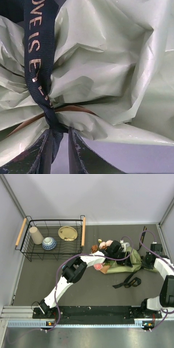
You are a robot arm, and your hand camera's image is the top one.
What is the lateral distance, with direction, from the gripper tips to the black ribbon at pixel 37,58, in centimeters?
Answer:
left by 1.3 cm
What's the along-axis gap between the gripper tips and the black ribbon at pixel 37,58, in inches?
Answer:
0.7 in
